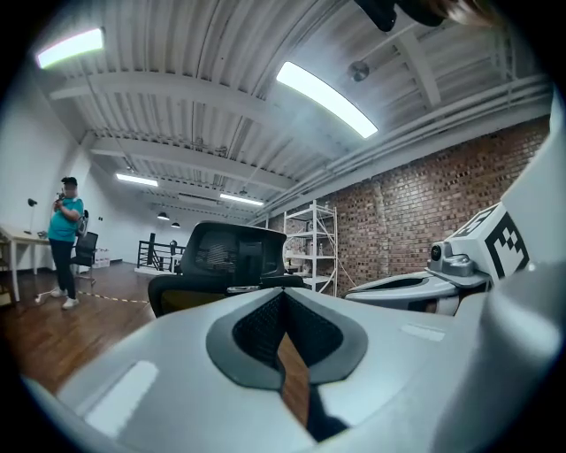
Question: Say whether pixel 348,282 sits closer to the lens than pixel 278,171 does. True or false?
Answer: True.

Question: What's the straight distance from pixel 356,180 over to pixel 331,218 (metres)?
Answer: 0.93 m.

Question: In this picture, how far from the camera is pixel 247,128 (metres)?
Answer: 1.93 m.

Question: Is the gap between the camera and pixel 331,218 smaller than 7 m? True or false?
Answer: True.

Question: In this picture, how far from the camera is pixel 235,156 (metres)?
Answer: 2.65 m.

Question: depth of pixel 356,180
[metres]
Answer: 2.31 m.

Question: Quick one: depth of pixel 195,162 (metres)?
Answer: 2.33 m.

